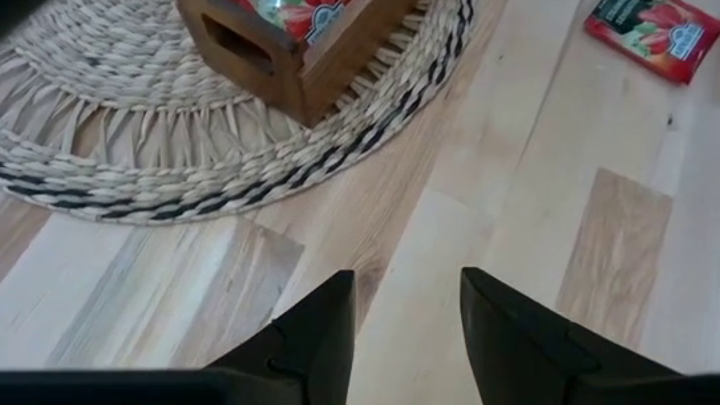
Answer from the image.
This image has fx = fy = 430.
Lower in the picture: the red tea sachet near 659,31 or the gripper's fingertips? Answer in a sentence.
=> The gripper's fingertips are lower in the picture.
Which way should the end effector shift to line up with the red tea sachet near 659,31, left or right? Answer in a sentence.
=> For the red tea sachet near 659,31, it's right.
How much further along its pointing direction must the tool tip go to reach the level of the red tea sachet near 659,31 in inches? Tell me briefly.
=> About 8 inches, forward only.
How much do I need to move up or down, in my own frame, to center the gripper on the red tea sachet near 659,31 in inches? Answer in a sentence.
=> Moving 3 inches up aligns it.
